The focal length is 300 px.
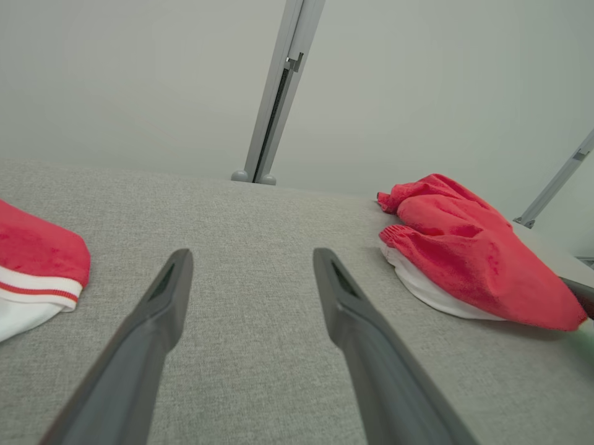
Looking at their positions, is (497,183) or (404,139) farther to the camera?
(497,183)

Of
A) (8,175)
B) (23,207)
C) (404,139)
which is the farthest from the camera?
(404,139)

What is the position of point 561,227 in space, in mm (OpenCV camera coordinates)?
(998, 21, 1238)

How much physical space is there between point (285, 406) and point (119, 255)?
0.474 feet

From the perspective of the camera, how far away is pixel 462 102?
798mm

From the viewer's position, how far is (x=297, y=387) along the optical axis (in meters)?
0.163

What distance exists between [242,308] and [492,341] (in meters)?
0.203

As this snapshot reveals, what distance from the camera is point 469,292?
24.9 cm

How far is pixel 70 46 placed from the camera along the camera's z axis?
0.469 meters

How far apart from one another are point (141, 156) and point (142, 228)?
1.496ft

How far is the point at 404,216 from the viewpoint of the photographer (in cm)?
34.5

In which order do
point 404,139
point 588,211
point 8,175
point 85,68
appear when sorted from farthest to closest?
point 588,211 → point 404,139 → point 85,68 → point 8,175

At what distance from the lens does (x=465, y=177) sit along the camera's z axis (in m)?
0.955

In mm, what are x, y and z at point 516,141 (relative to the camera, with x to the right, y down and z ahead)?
(618, -228, 930)

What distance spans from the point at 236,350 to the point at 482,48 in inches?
33.63

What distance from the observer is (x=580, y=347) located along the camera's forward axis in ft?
0.959

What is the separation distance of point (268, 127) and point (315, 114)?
108 mm

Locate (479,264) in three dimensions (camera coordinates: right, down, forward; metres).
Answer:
(0.141, 0.033, 0.251)

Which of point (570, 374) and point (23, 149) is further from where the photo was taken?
point (23, 149)

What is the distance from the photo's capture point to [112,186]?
0.899 feet

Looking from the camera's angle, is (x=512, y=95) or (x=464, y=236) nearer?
(x=464, y=236)

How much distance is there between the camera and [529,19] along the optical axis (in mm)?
724

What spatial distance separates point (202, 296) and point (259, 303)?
0.128 feet
